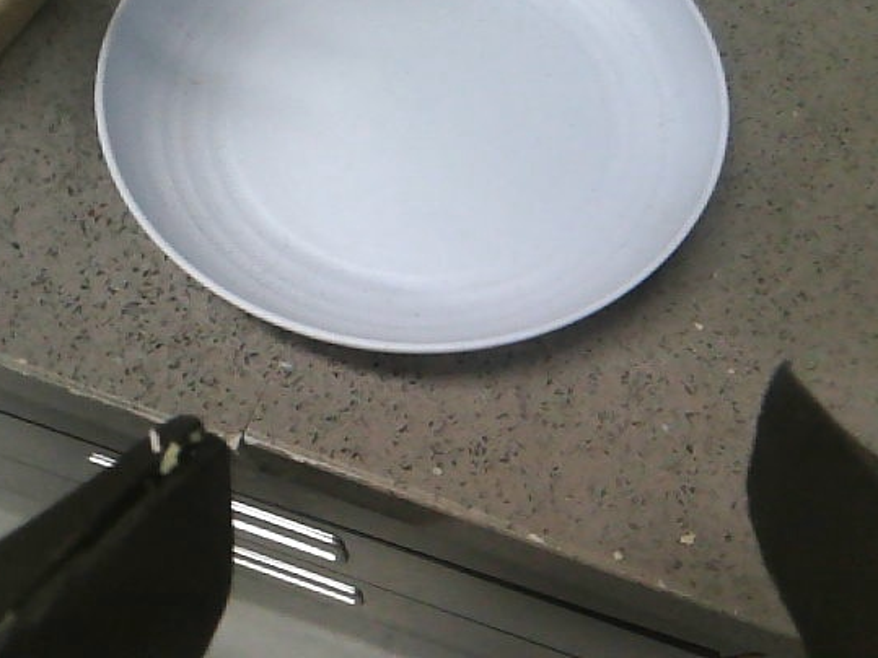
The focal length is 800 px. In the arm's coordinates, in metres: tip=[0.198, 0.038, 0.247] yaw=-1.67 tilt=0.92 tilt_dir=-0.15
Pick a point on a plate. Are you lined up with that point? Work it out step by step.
Plate: at (414, 111)
Where the gripper would land, going straight down: (456, 614)
Error right in the picture ≈ -0.017 m
Error up in the picture ≈ 0.180 m
Picture right, in the arm's axes = (cos(yaw), sin(yaw)) = (cos(-1.67), sin(-1.67)) = (-0.099, -0.995)
Picture up, in the arm's axes = (-sin(yaw), cos(yaw)) = (0.995, -0.099)
Move = error right × picture right + error up × picture up = -0.017 × (-0.099, -0.995) + 0.180 × (0.995, -0.099) = (0.181, -0.001) m
New position = tip + move = (0.198, 0.038) + (0.181, -0.001) = (0.379, 0.037) m
Length of the move = √(0.181² + (-0.001)²) = 0.181 m
Lined up (within 0.02 m)? 0.181 ≥ 0.02, so no
